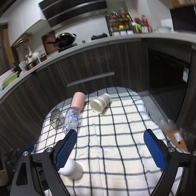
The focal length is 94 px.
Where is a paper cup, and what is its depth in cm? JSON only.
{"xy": [100, 102], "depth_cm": 40.7}
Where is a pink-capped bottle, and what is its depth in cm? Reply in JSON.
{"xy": [73, 114], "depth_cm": 38.0}
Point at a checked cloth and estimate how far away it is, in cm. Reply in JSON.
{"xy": [124, 137], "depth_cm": 31.4}
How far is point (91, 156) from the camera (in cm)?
27.6
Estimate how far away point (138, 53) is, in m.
0.855
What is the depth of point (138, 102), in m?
0.443
